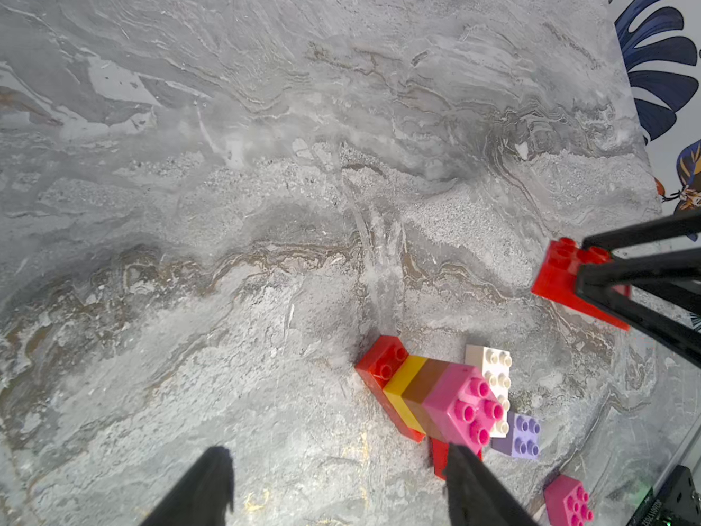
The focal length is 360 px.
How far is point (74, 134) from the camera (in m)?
0.182
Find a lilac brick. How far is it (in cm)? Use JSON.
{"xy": [519, 443], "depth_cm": 28.8}
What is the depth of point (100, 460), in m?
0.174
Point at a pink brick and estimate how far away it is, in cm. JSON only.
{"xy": [568, 509], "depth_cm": 31.4}
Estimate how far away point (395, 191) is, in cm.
28.0
